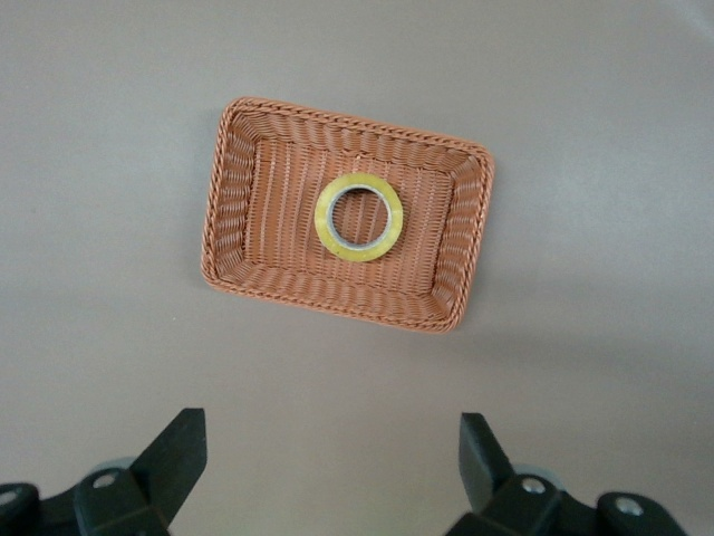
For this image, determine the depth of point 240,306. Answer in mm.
620
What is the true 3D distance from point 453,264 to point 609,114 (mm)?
295
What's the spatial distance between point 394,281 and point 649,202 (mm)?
371
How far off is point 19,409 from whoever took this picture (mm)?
644
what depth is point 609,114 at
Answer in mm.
579
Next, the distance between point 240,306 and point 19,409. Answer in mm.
375
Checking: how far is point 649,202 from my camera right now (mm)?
595
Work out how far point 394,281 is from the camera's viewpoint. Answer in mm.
609
